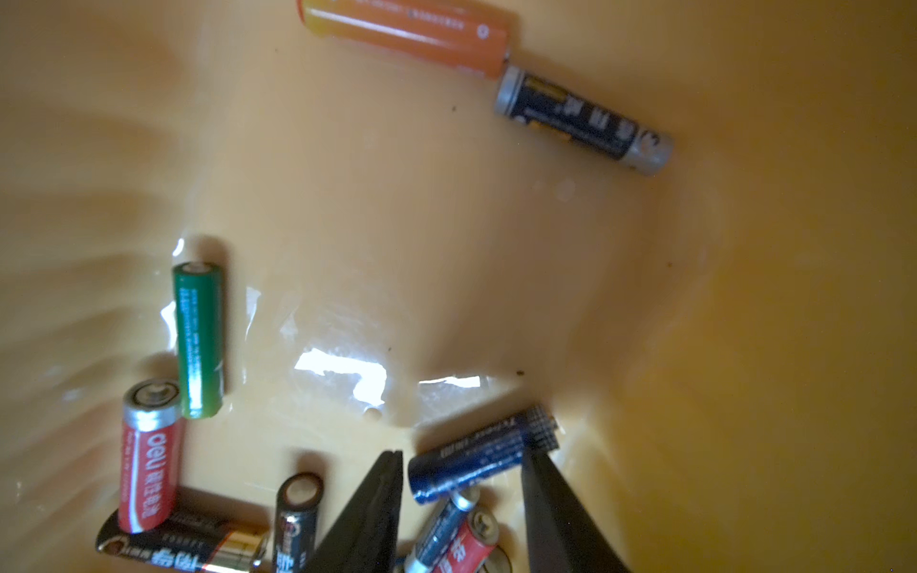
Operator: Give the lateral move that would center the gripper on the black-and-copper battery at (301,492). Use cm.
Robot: Left by 5.2 cm.
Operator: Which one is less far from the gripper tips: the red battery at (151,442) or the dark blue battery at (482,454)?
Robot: The dark blue battery.
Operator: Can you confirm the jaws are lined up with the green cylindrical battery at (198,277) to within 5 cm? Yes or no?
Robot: No.
